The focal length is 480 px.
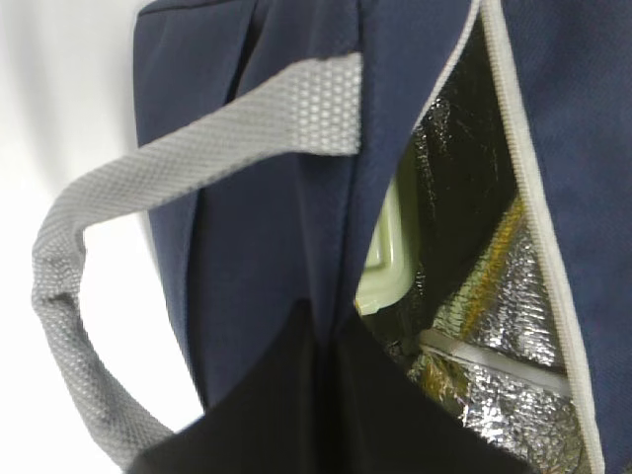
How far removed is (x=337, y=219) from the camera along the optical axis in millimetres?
101

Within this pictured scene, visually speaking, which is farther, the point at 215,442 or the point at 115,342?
the point at 115,342

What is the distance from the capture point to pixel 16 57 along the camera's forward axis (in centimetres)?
27.0

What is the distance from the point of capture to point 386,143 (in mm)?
98

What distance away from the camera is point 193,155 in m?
0.104

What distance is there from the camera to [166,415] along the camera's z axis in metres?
0.307

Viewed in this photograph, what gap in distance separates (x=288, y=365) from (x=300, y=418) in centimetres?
1.7

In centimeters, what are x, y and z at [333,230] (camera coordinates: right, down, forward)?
(0.4, 0.2, 10.2)

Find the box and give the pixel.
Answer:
(388, 258)

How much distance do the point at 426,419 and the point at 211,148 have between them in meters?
0.066

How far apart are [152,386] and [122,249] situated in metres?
0.088

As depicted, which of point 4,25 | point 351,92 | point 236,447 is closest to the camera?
point 236,447

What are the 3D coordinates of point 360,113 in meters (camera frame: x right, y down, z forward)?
(0.009, -0.021, 0.096)

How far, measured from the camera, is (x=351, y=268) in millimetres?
103

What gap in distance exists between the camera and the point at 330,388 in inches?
3.85

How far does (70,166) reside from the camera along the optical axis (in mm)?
281

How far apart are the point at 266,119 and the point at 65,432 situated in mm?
280
